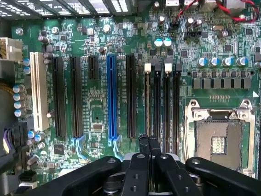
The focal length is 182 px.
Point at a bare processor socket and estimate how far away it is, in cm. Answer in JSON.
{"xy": [220, 136], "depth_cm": 19.7}
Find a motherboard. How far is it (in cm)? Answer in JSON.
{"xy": [99, 34], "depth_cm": 19.8}
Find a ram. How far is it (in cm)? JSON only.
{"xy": [146, 104], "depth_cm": 19.9}
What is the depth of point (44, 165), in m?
0.21
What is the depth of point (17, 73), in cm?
20.7
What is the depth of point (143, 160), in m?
0.10
